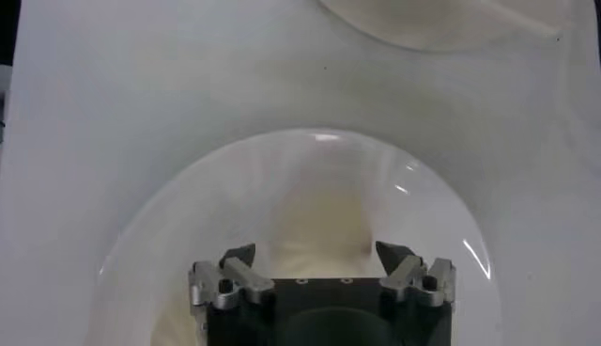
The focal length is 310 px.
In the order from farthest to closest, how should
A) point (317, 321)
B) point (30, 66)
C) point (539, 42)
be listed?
point (539, 42) > point (30, 66) > point (317, 321)

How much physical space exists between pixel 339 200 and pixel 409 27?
0.159 metres

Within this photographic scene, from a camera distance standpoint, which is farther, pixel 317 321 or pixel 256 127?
pixel 256 127

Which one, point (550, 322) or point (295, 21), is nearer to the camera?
point (295, 21)

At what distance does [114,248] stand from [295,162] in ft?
0.454

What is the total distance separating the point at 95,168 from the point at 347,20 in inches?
8.88

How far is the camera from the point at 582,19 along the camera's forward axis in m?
0.297

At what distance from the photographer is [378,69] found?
0.857 feet

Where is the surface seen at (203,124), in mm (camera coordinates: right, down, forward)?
(-76, -41, 236)

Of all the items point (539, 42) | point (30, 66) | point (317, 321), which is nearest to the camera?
point (317, 321)

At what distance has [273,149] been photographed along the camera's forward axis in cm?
22.5

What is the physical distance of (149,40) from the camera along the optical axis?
229 mm

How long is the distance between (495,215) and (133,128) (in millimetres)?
315

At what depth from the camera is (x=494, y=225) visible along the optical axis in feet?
0.928

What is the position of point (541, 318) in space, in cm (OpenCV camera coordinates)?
(22.9, 13.3, 29.3)

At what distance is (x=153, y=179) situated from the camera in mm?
230

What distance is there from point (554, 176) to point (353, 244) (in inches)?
8.36

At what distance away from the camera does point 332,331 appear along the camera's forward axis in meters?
0.126

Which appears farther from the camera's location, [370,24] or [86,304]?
[370,24]

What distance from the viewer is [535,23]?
0.946 feet

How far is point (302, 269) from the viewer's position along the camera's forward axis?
246mm

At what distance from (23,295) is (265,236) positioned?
17.3 centimetres

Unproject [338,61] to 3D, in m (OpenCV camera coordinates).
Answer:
(0.029, -0.096, 0.255)
